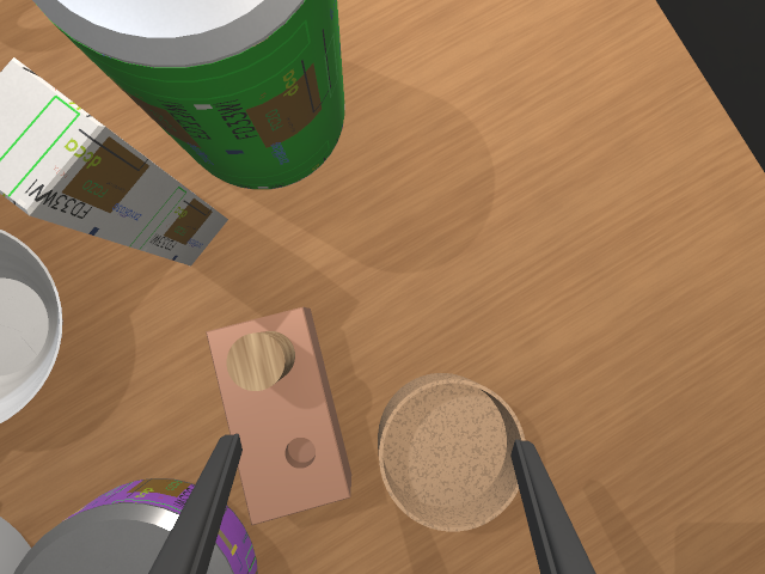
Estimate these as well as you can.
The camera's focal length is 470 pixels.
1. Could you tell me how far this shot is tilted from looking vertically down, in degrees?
5°
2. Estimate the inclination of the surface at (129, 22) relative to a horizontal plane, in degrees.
0°
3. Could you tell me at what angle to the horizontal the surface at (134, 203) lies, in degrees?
90°
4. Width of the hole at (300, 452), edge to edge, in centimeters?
1 centimeter
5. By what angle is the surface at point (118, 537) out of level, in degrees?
0°
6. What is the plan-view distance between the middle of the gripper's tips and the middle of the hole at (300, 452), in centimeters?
3 centimeters
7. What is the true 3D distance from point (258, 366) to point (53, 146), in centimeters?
8 centimeters
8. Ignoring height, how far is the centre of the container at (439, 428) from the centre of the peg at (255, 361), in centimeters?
8 centimeters
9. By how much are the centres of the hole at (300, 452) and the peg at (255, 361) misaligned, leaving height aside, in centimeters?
4 centimeters
